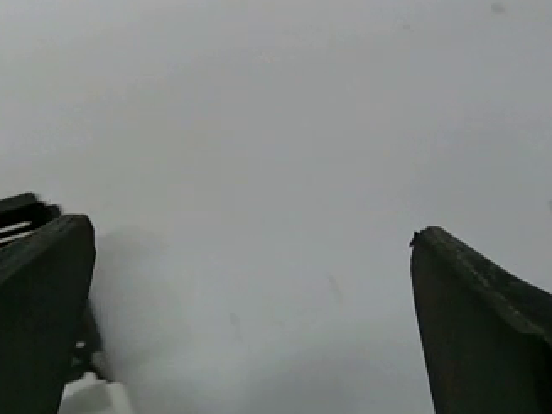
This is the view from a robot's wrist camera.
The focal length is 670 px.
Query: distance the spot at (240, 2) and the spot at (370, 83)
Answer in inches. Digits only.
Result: 4.4
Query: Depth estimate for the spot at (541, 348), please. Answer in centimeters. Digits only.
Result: 8.0
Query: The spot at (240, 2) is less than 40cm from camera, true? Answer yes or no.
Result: no
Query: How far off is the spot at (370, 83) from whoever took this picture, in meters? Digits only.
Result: 0.466
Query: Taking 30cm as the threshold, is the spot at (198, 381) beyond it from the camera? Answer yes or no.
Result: yes
